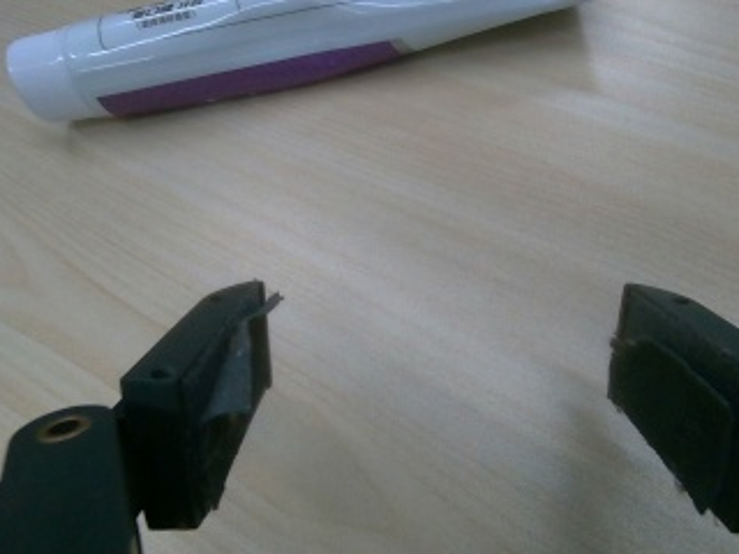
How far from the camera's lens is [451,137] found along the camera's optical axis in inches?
6.24

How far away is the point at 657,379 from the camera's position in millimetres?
80

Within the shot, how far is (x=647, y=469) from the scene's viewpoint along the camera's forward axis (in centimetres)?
10.7

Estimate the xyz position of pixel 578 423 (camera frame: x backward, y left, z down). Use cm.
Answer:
(-11.4, -4.9, 3.4)

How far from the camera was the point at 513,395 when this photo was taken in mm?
119

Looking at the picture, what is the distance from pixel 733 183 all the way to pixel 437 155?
0.084 m

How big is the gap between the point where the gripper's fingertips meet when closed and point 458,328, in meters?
0.020

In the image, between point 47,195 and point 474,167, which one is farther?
point 47,195

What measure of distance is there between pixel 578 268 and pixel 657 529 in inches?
2.48

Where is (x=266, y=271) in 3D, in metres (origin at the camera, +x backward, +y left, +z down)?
(-0.146, 0.029, -0.002)

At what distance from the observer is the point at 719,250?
127 millimetres

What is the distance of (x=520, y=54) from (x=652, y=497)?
142 millimetres

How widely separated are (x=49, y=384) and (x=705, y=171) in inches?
7.58

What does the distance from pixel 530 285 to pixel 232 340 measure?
8.3cm

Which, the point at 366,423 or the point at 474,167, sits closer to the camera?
the point at 366,423

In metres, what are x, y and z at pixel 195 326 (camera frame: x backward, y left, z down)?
(-0.078, 0.026, 0.008)

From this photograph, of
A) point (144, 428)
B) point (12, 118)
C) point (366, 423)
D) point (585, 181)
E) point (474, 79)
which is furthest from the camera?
point (12, 118)

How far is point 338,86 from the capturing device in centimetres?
17.7

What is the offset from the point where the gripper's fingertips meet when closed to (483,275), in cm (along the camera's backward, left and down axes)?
(-2.3, -1.7, -0.9)

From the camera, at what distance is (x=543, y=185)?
0.145 m

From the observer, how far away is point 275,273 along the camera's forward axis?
14.5cm

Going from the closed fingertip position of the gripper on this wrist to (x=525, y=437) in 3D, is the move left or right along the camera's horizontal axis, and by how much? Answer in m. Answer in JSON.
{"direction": "right", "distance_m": 0.022}

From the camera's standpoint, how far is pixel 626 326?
0.293 ft

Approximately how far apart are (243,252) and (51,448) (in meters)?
0.095

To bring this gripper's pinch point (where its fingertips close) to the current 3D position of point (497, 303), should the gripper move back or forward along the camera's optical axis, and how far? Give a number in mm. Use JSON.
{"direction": "forward", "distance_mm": 19}

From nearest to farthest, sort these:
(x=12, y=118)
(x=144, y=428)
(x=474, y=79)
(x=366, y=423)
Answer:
(x=144, y=428) < (x=366, y=423) < (x=474, y=79) < (x=12, y=118)

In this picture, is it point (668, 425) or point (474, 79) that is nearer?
point (668, 425)
